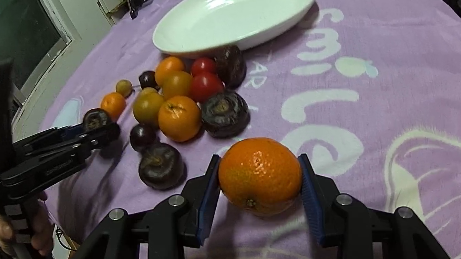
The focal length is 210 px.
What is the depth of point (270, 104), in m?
0.19
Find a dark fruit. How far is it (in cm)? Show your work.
Pixel: (225, 114)
Edge pixels: (202, 119), (248, 109)
Size in the image = √((248 - 202)² + (119 - 109)²) = 47 px
True size ≈ 3.9 cm
Depth = focal length · true size / size in the image = 210 · 3.9 / 47 = 17.4 cm
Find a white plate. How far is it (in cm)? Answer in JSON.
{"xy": [246, 11], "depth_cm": 31.2}
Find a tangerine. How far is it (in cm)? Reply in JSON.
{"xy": [259, 173], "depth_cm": 9.3}
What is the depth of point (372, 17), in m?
0.24
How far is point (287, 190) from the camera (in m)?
0.09
